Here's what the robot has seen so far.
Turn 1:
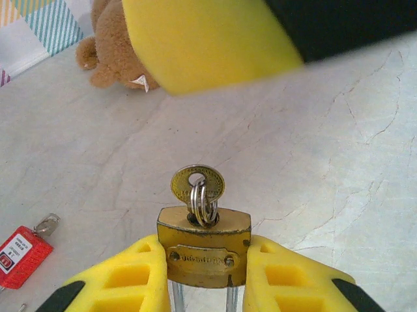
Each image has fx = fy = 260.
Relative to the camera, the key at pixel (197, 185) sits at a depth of 3.2 in.
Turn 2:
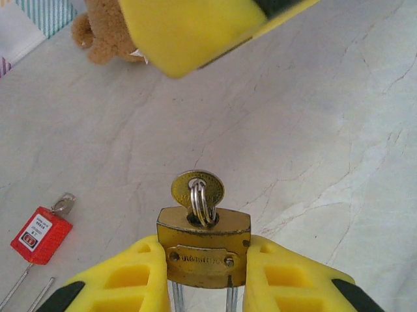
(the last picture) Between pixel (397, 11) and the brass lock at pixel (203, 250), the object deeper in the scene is pixel (397, 11).
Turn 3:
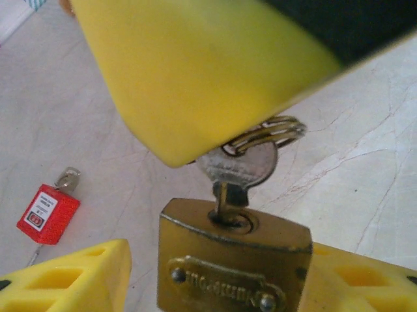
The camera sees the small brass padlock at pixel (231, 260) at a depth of 2.3 in.
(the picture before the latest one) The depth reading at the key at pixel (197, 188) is 3.3 in.
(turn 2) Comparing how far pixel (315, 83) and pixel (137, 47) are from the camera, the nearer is pixel (137, 47).
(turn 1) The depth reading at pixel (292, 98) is 13.3 in.
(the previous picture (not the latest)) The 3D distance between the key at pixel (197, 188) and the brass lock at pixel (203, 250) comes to 0.7 in.
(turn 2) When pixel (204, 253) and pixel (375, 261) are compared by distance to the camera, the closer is pixel (204, 253).
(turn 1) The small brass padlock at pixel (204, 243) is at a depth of 3.1 in.
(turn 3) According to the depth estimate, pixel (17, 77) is 15.5 in from the camera.
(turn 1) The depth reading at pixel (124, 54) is 13.3 in.
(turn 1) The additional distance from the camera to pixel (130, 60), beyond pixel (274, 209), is 3.8 in.
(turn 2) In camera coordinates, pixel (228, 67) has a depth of 13.2 in.
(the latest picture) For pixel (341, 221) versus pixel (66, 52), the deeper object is pixel (66, 52).
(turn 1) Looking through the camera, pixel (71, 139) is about 14.2 in away.
